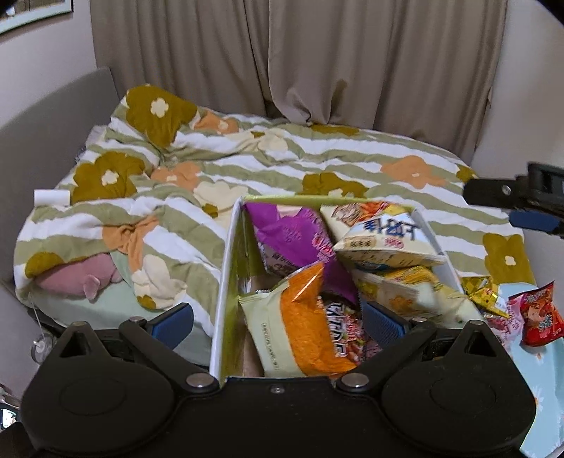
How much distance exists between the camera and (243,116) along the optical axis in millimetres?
1161

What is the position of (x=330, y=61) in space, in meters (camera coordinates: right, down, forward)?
(0.212, -0.796, 0.927)

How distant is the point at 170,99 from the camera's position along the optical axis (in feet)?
2.758

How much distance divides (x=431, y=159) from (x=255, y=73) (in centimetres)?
87.9

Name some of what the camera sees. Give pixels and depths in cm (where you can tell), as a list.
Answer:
- orange-and-white bag (300, 323)
- white Oishi bag (387, 236)
- purple bag (293, 236)
- yellow bag (398, 288)
- flowered quilt (282, 158): 90.8 cm
- pink plush toy (81, 279): 52.3 cm

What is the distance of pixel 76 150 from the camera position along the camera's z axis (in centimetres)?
81.0

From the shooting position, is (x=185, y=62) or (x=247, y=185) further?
(x=185, y=62)

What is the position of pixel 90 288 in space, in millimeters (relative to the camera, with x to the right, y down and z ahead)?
(-484, 109, 532)

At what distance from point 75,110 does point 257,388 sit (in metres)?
1.286

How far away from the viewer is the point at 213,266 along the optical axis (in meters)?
0.563

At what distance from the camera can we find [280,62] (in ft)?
3.021

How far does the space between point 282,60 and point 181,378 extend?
1.184 meters

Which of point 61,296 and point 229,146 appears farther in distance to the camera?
point 229,146

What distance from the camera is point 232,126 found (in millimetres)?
1005

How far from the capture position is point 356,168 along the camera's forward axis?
0.893 metres

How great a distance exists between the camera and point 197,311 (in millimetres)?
518

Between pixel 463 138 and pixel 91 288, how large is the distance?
67.46 inches
